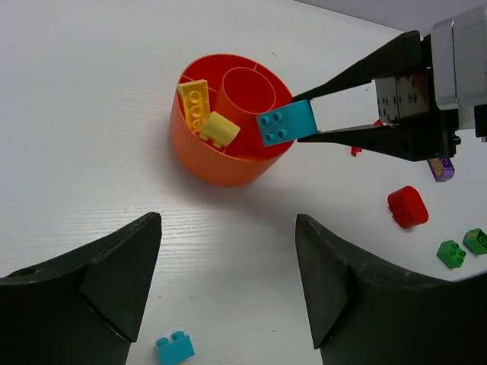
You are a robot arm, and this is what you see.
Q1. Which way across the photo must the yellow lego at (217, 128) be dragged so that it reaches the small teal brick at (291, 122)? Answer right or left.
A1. right

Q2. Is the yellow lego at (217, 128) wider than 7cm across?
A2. No

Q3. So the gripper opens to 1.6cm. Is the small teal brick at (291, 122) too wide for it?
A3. Yes

